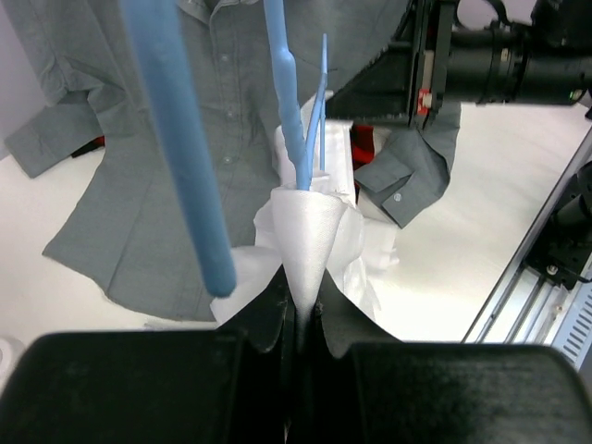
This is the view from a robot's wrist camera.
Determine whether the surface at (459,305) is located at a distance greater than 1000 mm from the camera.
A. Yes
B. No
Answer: B.
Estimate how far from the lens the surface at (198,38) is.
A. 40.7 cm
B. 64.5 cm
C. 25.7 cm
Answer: A.
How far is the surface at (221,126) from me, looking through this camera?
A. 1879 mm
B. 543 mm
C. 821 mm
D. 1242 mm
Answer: B.
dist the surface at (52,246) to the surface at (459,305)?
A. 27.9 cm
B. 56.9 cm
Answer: B.
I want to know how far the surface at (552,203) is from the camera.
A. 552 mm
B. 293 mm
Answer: A.
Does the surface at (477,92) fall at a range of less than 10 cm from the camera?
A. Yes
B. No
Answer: B.
